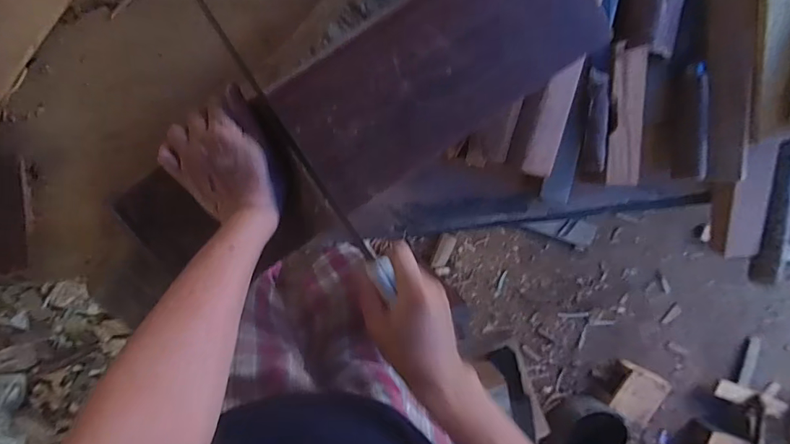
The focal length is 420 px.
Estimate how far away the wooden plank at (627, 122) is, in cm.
48.0
